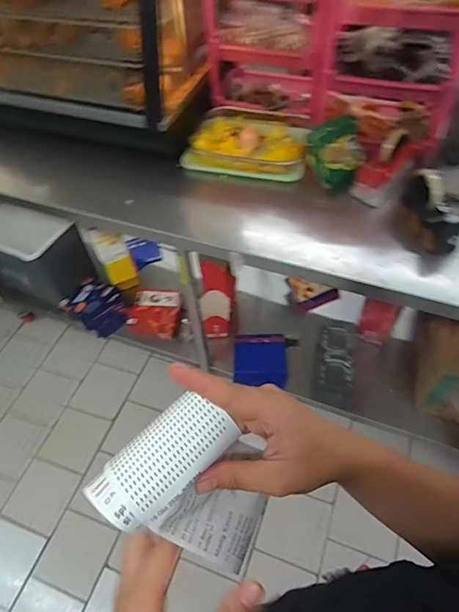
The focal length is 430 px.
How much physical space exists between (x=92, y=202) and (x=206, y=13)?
1.983ft

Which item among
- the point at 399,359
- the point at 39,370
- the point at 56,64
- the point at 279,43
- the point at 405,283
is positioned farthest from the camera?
the point at 39,370

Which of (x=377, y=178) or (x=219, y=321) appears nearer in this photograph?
(x=377, y=178)

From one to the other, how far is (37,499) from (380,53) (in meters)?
1.75

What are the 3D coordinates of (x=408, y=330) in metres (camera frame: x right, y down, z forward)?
(0.643, 0.088, 1.535)

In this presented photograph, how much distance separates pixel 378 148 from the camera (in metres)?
1.00

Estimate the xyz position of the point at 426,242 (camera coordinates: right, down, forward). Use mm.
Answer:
(405, -131, 881)

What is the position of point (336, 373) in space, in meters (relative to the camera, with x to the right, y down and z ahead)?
(0.347, 0.219, 1.393)

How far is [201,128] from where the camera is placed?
3.876 ft

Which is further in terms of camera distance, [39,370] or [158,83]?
[39,370]

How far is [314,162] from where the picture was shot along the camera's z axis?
1.02 metres

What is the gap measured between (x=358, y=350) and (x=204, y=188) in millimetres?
771

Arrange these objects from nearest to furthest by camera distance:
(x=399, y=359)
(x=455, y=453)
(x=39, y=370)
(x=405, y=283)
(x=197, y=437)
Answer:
(x=197, y=437)
(x=405, y=283)
(x=455, y=453)
(x=399, y=359)
(x=39, y=370)

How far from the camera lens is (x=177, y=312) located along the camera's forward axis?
61.90 inches

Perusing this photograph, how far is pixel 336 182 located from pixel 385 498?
2.680 feet

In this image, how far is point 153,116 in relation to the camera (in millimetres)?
994

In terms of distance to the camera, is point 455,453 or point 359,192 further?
point 455,453

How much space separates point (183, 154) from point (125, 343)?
2.807 ft

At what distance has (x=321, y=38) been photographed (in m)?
1.00

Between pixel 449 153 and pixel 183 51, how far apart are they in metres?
0.72

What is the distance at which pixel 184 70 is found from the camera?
1.07 m

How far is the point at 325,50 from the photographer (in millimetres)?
1006

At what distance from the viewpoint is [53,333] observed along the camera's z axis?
1832mm
